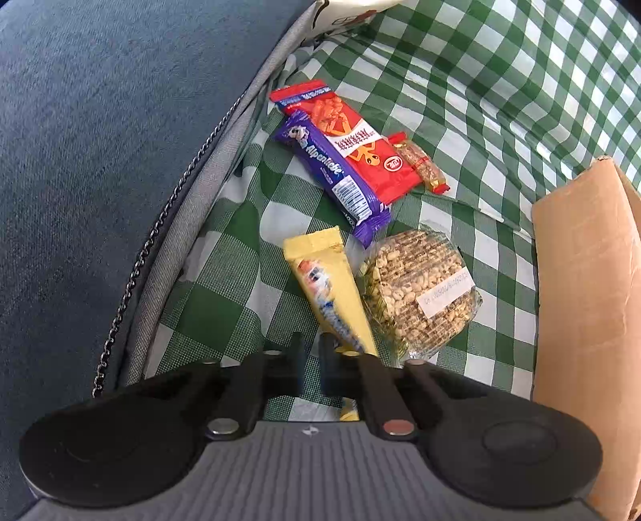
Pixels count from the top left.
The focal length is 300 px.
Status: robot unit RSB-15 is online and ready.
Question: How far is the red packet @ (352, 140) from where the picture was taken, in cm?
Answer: around 23.7 centimetres

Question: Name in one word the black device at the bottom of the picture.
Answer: Gripper

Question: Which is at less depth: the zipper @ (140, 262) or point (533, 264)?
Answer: the zipper @ (140, 262)

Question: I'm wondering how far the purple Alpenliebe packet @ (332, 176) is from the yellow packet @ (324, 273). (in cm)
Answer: around 8.8 centimetres

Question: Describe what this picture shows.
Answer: A black gripper reaches toward several packaged snacks lying on a green and white checkered cloth, with a blue cushioned surface on the left and a brown cardboard item on the right.

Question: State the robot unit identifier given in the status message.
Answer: The robot unit identifier is RSB-15.

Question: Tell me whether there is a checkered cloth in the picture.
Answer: Yes, there is a checkered cloth in the picture.

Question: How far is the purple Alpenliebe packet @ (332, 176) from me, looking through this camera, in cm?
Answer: around 20.3 centimetres

